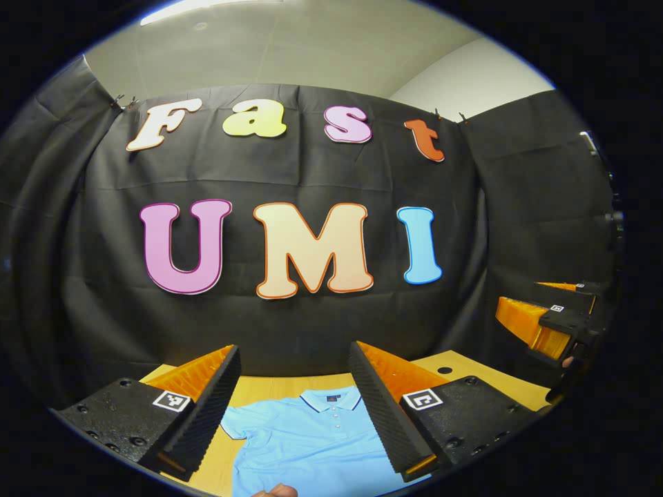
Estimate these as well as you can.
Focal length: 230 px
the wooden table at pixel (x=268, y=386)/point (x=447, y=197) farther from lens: Point (x=447, y=197)
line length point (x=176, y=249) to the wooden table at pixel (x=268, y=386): 20.8 inches
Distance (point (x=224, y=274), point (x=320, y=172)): 18.4 inches
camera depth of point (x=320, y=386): 20.5 inches
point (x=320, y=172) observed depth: 26.8 inches
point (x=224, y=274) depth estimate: 21.5 inches
